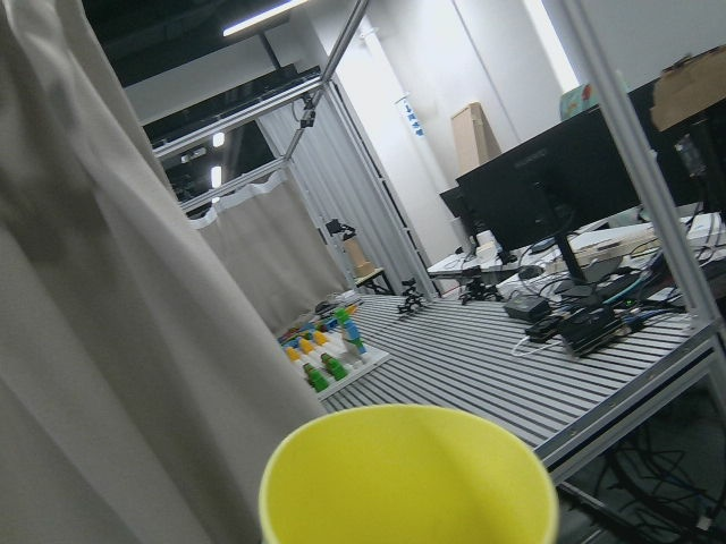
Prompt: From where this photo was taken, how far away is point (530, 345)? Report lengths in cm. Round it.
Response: Around 117cm.

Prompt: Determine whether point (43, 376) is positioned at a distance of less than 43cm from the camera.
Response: No.

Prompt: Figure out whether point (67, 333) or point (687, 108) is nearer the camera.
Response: Point (67, 333).

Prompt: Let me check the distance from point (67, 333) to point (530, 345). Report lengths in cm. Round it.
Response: Around 92cm.

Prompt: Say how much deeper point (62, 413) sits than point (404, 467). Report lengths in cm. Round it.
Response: Around 37cm.

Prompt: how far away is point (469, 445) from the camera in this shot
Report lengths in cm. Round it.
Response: Around 17cm.

